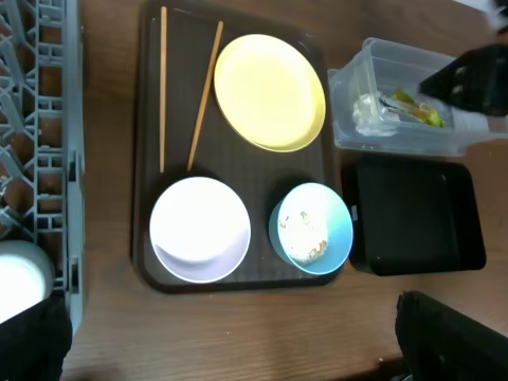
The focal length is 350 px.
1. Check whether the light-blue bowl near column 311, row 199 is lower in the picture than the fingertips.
no
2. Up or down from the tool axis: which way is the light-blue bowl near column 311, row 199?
down
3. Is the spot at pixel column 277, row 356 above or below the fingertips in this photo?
below
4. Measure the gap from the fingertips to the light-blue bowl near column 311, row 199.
approximately 41.3 cm
